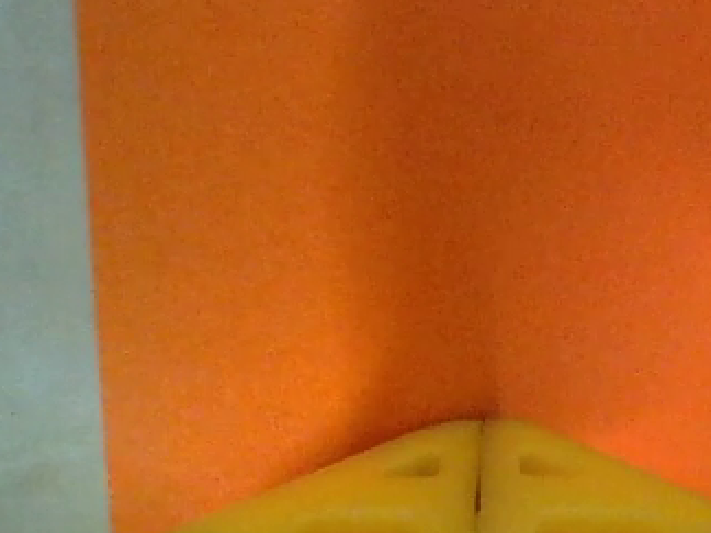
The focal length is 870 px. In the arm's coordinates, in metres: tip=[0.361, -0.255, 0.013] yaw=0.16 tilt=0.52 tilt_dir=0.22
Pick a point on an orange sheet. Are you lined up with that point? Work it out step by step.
Orange sheet: pixel (648, 194)
Where the gripper would land: (478, 462)
Gap right in the image ≈ 0.018 m
Gap up in the image ≈ 0.030 m
Image right, in the arm's axes = (cos(yaw), sin(yaw)) = (cos(0.16), sin(0.16)) = (0.987, 0.159)
Image up, in the arm's axes = (-sin(yaw), cos(yaw)) = (-0.159, 0.987)
Move = gap right · image right + gap up · image up = 0.018 · (0.987, 0.159) + 0.030 · (-0.159, 0.987) = (0.013, 0.032) m
Goal = tip + move = (0.361, -0.255) + (0.013, 0.032) = (0.374, -0.223) m
Length of the move = √(0.013² + 0.032²) = 0.035 m
Lined up (within 0.02 m)? 0.035 ≥ 0.02, so no
